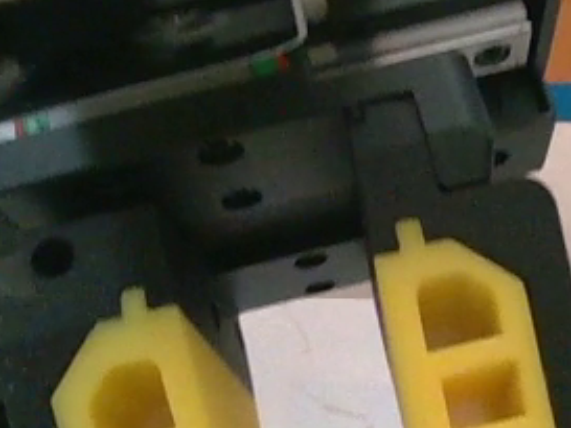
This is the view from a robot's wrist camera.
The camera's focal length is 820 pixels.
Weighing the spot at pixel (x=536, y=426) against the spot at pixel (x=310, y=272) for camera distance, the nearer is the spot at pixel (x=536, y=426).
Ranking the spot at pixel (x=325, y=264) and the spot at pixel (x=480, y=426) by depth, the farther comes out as the spot at pixel (x=325, y=264).
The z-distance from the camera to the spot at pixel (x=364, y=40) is 4.8 in.
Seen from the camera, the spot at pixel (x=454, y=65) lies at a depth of 4.6 in.
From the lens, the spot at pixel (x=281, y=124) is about 4.5 in away.
